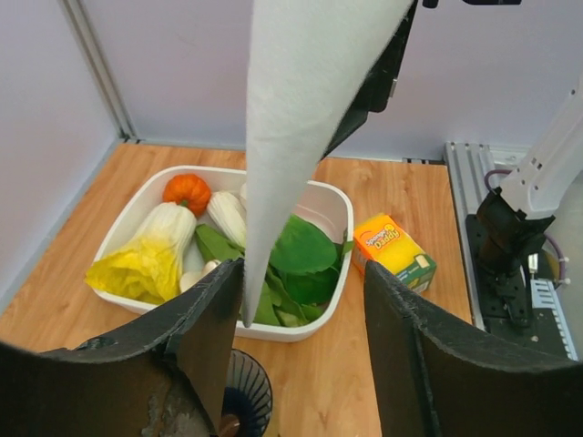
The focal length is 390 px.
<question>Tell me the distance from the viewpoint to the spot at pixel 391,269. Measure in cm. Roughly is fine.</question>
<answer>Estimated at 55 cm.</answer>
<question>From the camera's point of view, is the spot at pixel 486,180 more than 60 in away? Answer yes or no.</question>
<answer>no</answer>
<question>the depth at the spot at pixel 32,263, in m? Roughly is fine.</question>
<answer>Its depth is about 0.67 m.</answer>
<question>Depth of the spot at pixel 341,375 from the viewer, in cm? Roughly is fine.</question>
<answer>About 52 cm from the camera.</answer>
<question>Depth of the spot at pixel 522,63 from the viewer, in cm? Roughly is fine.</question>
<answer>About 69 cm from the camera.</answer>
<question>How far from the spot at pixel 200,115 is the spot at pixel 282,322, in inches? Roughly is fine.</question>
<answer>About 22 in apart.</answer>
